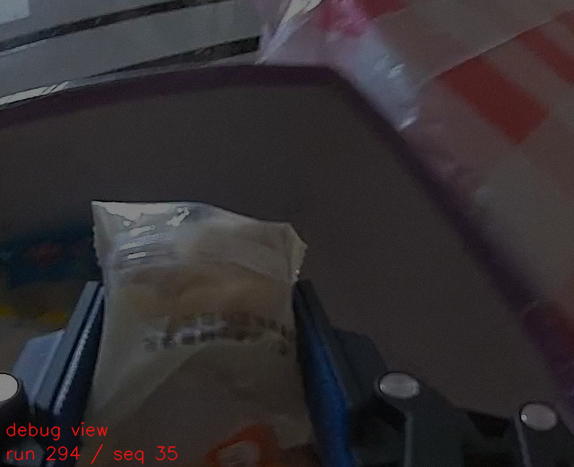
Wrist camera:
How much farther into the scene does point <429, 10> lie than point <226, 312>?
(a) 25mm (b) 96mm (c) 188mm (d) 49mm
c
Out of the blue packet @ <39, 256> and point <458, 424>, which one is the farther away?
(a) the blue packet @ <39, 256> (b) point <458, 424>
a
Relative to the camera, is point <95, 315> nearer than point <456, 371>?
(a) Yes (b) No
a
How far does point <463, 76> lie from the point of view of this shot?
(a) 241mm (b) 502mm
a
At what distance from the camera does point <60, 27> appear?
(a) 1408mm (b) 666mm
a
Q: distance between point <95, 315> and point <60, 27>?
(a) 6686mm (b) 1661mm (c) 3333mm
b
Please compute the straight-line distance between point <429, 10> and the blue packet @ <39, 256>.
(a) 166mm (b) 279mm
b
